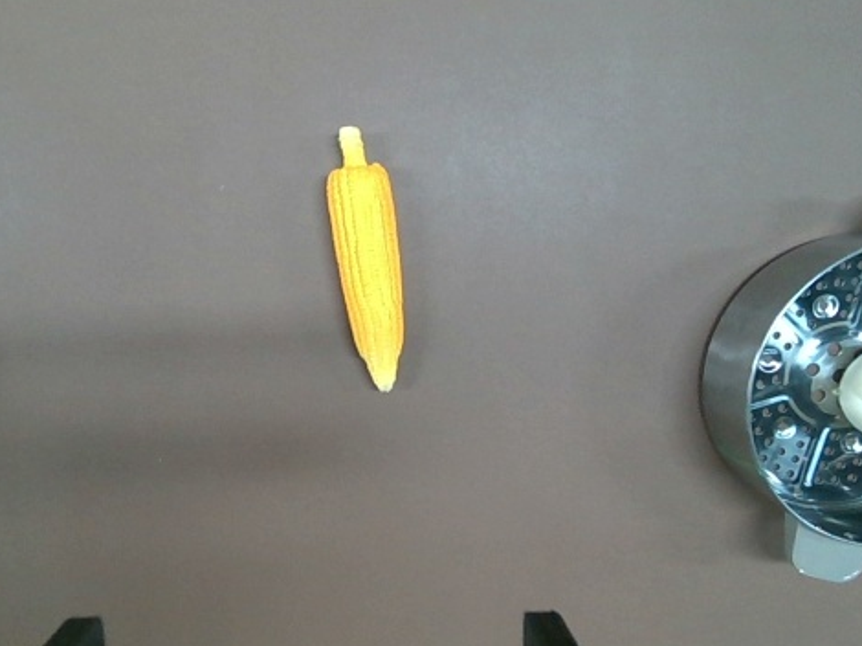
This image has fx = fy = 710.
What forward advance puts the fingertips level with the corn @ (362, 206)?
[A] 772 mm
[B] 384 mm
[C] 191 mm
[B] 384 mm
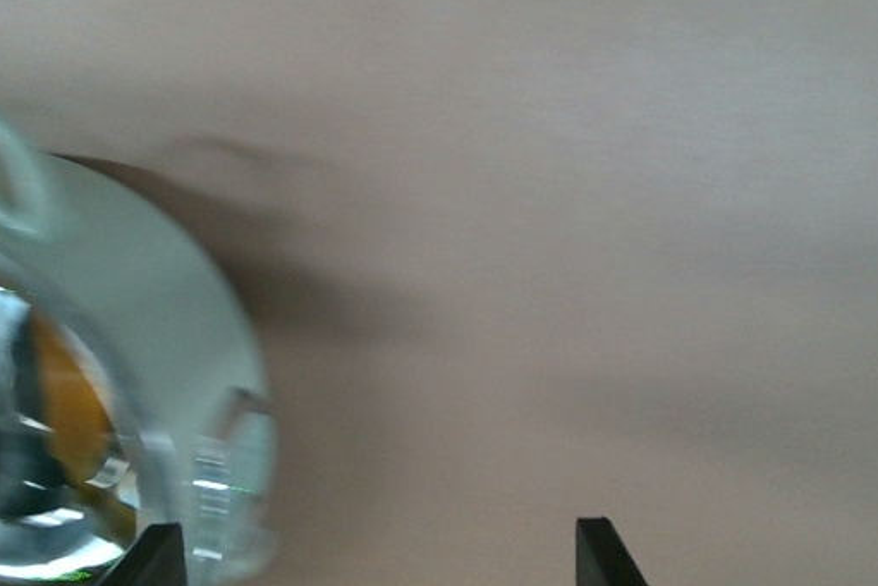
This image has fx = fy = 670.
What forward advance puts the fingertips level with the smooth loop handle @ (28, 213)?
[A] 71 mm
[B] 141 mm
[A] 71 mm
